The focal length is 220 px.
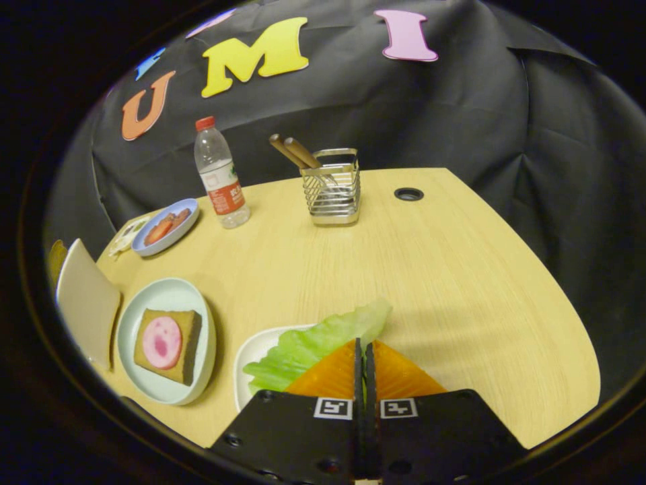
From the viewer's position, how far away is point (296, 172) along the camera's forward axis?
63.4cm

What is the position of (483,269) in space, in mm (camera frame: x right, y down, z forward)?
(188, 37, 204)

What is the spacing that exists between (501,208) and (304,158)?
2.475 ft

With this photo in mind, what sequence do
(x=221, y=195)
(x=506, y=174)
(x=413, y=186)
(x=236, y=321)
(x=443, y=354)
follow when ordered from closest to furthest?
(x=443, y=354)
(x=236, y=321)
(x=221, y=195)
(x=413, y=186)
(x=506, y=174)

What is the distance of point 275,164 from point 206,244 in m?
0.380

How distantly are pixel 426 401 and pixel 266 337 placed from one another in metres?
0.163

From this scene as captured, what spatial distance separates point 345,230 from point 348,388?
26.1cm

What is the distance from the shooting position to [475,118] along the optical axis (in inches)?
17.15

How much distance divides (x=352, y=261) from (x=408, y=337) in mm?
126

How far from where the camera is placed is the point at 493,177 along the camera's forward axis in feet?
1.810

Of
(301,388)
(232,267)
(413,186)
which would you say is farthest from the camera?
(413,186)

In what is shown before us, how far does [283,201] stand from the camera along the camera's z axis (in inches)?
17.35

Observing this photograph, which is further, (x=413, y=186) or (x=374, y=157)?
(x=374, y=157)

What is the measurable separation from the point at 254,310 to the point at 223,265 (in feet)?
0.375

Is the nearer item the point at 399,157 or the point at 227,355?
the point at 227,355

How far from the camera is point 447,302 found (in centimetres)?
18.4

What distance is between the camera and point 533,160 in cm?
38.8

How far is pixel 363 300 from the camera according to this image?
0.211 metres

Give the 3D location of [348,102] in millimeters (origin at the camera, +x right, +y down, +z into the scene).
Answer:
(43, -448, 478)

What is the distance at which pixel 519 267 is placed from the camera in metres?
0.187

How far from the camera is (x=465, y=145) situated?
1.683ft

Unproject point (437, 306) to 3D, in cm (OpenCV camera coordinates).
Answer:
(10.9, 7.4, 18.3)

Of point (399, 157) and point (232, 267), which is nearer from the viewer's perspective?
point (232, 267)
